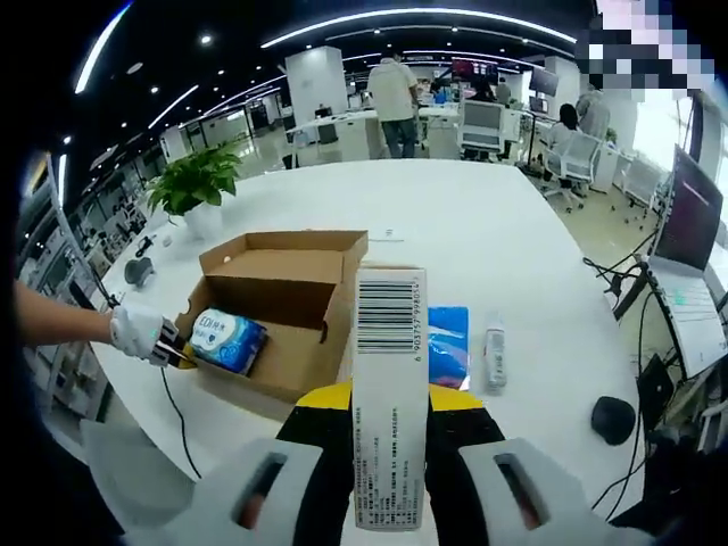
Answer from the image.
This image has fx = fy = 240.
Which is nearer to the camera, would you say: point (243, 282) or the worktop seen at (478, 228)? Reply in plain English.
Of point (243, 282) and the worktop seen at (478, 228), the one in front from the camera's view is point (243, 282).
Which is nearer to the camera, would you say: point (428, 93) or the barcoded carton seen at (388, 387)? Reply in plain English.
Of point (428, 93) and the barcoded carton seen at (388, 387), the one in front from the camera's view is the barcoded carton seen at (388, 387).
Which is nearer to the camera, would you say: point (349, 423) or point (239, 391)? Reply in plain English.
Of point (349, 423) and point (239, 391), the one in front from the camera's view is point (349, 423).
